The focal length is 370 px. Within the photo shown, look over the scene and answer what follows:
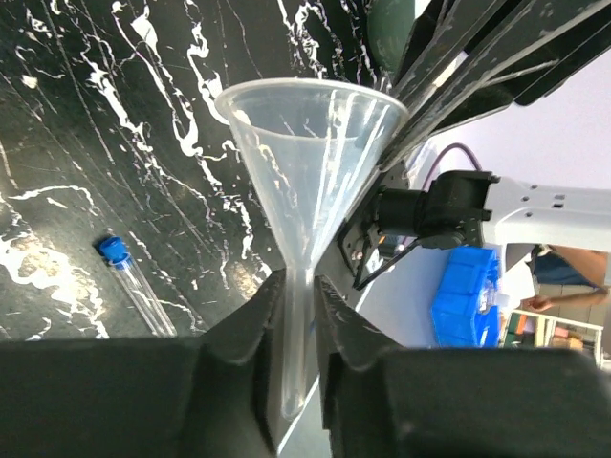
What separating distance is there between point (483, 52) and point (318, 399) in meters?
0.43

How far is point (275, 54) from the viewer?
1.110 ft

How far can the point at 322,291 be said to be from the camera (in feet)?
0.39

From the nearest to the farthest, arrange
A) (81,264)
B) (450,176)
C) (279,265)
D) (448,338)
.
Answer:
(81,264) < (279,265) < (450,176) < (448,338)

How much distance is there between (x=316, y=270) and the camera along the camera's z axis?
422 millimetres

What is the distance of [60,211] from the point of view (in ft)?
0.70

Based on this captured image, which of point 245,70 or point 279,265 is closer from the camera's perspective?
point 245,70

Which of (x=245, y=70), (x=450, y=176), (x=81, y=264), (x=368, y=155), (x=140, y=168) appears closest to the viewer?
(x=368, y=155)

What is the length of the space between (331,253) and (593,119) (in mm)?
513

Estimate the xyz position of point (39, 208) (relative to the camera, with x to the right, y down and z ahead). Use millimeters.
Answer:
(-147, -11, 204)

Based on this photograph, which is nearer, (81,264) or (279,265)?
(81,264)

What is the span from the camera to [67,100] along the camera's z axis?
0.21m

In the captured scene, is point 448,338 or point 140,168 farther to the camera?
point 448,338

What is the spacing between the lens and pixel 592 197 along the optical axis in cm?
36.1

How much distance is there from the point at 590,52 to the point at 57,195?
25.9 cm

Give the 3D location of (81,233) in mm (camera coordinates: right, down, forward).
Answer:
(-134, 3, 223)

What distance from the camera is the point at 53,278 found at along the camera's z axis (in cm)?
21.3

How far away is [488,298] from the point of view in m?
0.78

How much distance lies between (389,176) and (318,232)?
426 mm

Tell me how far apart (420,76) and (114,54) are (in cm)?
19.9

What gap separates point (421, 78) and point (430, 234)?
1.116 ft

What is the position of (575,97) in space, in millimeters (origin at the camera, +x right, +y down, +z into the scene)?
(434, -212, 593)

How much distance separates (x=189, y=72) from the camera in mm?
270
